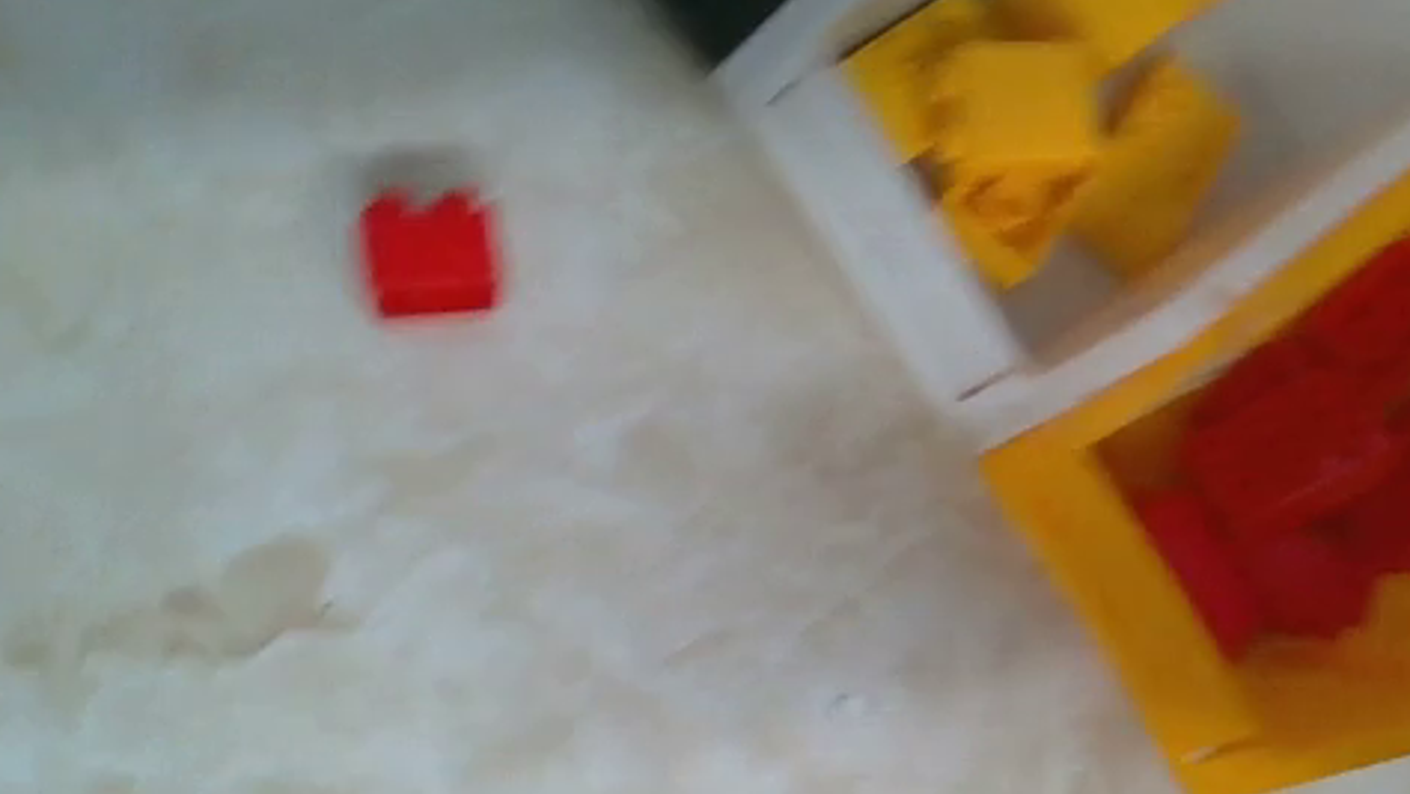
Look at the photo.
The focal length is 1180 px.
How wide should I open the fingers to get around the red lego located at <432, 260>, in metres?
Something like 0.030 metres.
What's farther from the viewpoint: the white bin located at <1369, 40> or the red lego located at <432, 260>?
The white bin is the more distant one.
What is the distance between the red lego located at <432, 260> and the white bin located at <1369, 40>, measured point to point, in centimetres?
The distance is about 26.8 centimetres.
